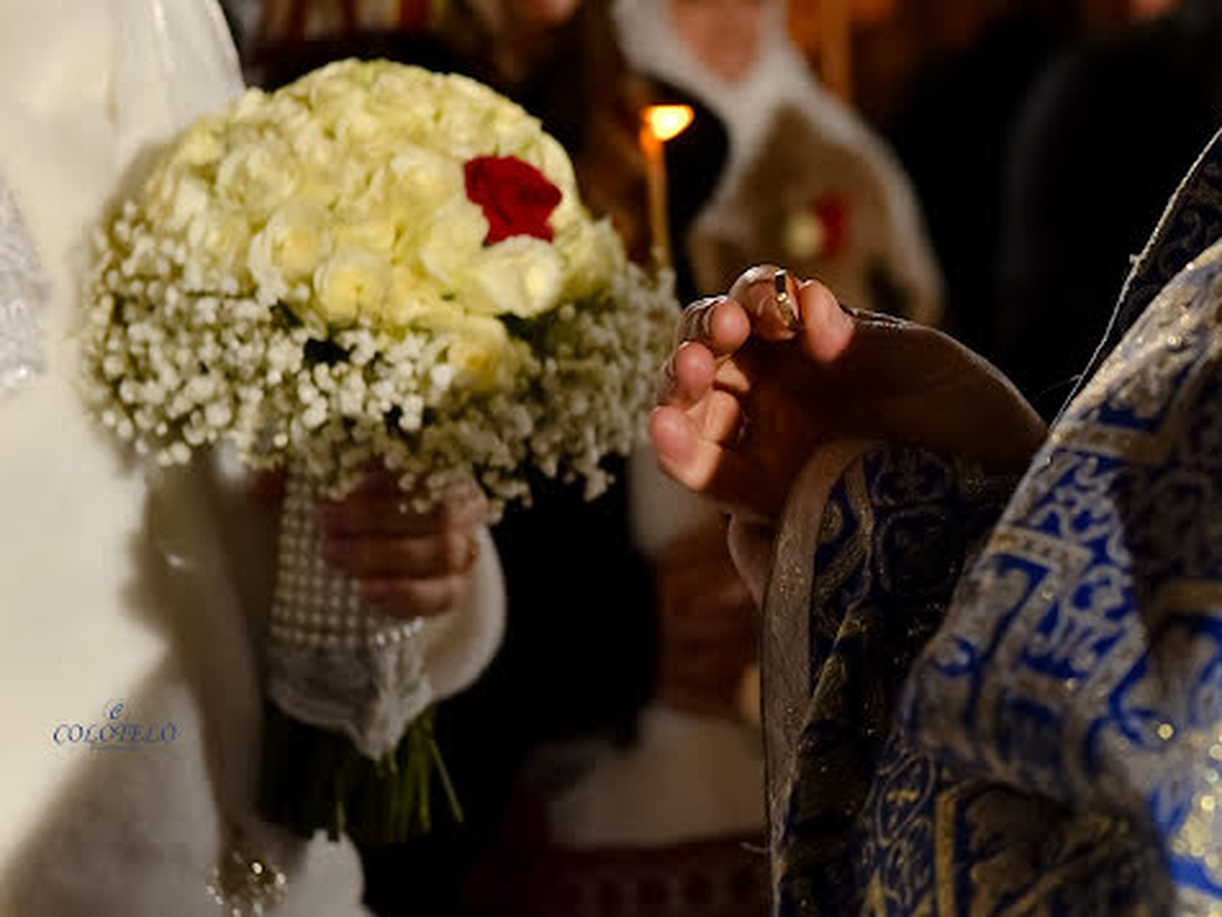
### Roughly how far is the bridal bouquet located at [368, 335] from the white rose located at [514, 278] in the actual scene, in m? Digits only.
0.08

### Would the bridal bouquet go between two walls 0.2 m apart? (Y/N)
N

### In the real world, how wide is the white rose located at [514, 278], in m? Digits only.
0.05

